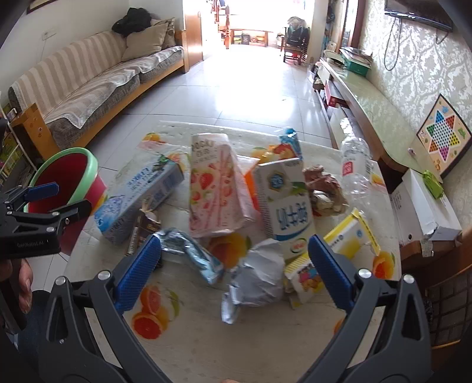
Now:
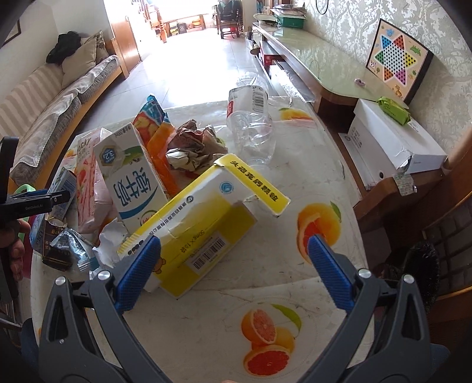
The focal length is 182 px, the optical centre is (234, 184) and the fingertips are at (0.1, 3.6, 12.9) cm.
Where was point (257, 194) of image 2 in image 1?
[371, 241]
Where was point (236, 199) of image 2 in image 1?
[362, 242]
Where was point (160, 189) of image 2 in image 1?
[312, 223]
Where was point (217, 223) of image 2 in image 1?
[352, 256]
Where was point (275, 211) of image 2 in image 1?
[376, 253]
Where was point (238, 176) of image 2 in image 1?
[363, 227]
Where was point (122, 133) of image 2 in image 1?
[291, 165]
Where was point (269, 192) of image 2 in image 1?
[374, 241]
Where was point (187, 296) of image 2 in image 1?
[303, 307]
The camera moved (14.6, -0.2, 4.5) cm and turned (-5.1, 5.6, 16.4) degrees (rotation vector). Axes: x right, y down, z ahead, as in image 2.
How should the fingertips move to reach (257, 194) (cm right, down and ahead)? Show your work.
Match in image 1: (371, 241)
Lens distortion: too large to triangulate
Estimated depth: about 14.8 cm
Right of the camera = (x - centre x) * depth / focal length = (257 - 234) * 14.8 / 182 = 1.9 cm
Down from the camera = (y - centre y) * depth / focal length = (194 - 184) * 14.8 / 182 = 0.8 cm
From the fingertips = (right, down, depth) - fingertips = (1.9, 0.8, 14.8) - (0.1, 3.6, 12.9) = (1.8, -2.8, 1.9) cm
Between the fingers? no
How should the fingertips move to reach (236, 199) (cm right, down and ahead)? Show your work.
Match in image 1: (362, 242)
Lens distortion: too large to triangulate
Estimated depth: about 14.3 cm
Right of the camera = (x - centre x) * depth / focal length = (236 - 234) * 14.3 / 182 = 0.2 cm
Down from the camera = (y - centre y) * depth / focal length = (199 - 184) * 14.3 / 182 = 1.2 cm
From the fingertips = (right, down, depth) - fingertips = (0.2, 1.2, 14.3) - (0.1, 3.6, 12.9) = (0.1, -2.4, 1.4) cm
Between the fingers? no
